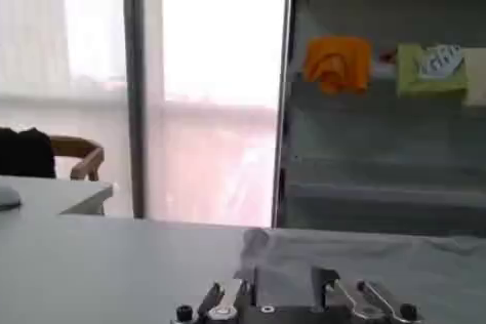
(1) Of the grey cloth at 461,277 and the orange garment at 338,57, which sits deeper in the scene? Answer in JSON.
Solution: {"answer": "orange garment"}
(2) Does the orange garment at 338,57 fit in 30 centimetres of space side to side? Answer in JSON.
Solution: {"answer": true}
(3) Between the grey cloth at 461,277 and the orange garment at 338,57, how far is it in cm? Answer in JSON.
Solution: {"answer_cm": 69.8}
